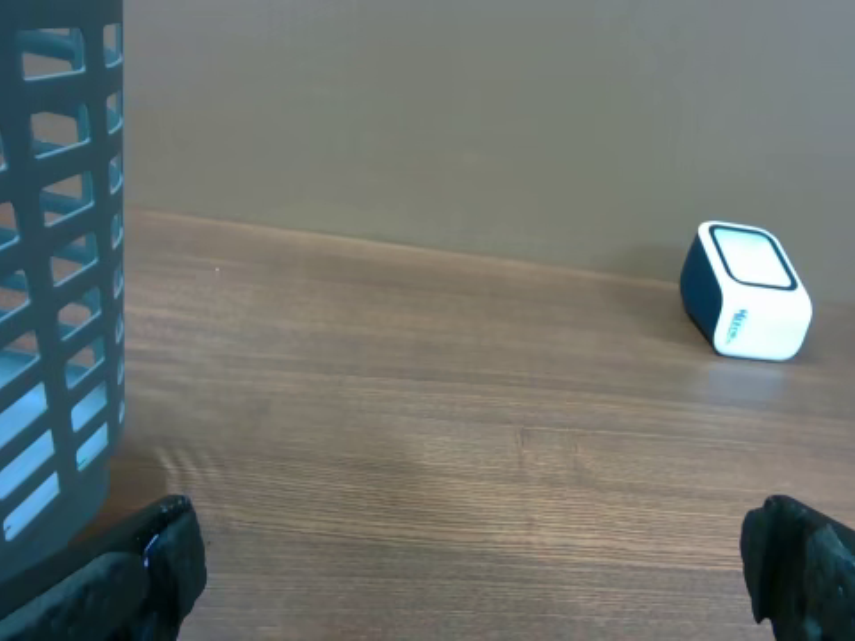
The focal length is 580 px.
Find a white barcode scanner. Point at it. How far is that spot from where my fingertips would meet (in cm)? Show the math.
Where the fingertips would meet: at (478, 525), depth ≈ 9.5 cm
White barcode scanner: at (749, 303), depth ≈ 50.7 cm
Ahead = object depth − fingertip depth = 50.7 − 9.5 = 41.2 cm
Right of the fingertips ≈ 23.4 cm
Down from the fingertips ≈ -4.9 cm
Distance = √(ahead² + right² + down²) = √(41.2² + 23.4² + (-4.9)²) = 47.6 cm
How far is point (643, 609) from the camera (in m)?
0.289
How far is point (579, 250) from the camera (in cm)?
64.0
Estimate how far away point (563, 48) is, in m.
0.536
